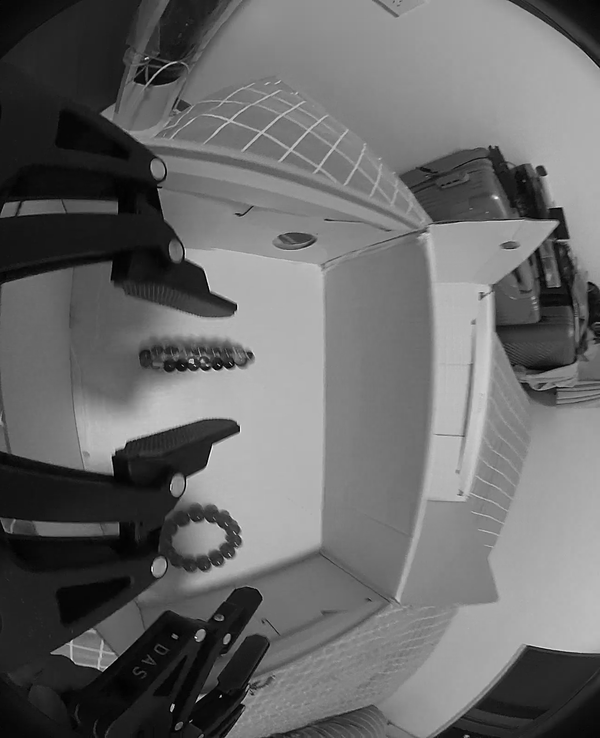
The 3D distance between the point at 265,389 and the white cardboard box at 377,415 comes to 95 millimeters.
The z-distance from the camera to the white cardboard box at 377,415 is 217 millimeters.
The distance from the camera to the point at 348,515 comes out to 246 millimeters.
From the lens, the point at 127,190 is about 59 millimeters away.
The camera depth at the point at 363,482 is 231 millimeters.
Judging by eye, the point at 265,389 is 237 millimeters from the camera.
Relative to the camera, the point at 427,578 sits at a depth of 218 millimeters.
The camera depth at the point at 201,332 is 205 millimeters.
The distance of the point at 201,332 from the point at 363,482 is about 184 millimeters.
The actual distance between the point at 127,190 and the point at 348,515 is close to 288 millimeters.
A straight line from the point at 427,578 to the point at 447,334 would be 317 millimeters long.
